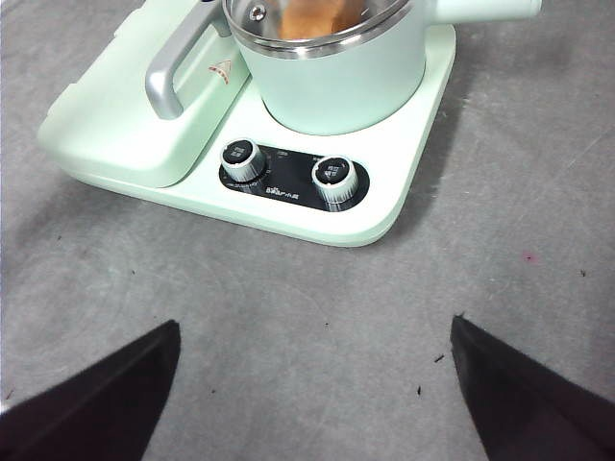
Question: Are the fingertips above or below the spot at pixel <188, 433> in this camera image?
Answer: Above.

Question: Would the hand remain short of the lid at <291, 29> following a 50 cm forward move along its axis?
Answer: No.

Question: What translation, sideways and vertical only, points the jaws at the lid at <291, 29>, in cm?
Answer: Left 1.8 cm and up 9.4 cm.

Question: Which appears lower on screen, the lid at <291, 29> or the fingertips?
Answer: The fingertips.

